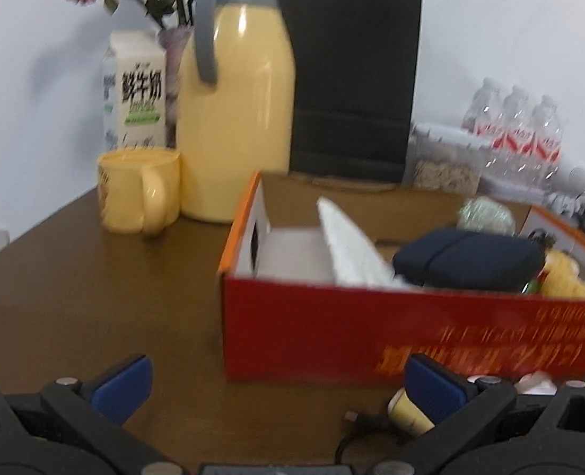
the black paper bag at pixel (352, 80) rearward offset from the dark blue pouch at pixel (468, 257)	0.264 m
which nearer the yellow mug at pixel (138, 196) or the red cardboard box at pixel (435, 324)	The red cardboard box
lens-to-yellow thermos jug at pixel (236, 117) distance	0.407 m
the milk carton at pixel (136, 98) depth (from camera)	0.475 m
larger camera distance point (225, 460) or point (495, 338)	Point (495, 338)
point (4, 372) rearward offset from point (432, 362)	0.066 m
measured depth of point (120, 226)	0.398 m
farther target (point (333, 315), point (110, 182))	Point (110, 182)
